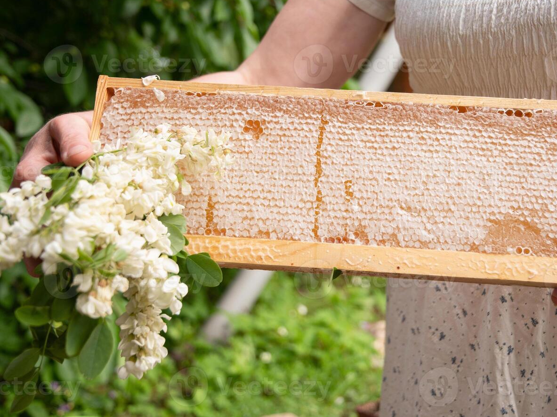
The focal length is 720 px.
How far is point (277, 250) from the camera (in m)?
0.63
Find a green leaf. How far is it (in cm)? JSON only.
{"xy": [96, 350], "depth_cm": 51.6}
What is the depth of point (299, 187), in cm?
65.1
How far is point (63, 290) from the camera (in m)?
0.53
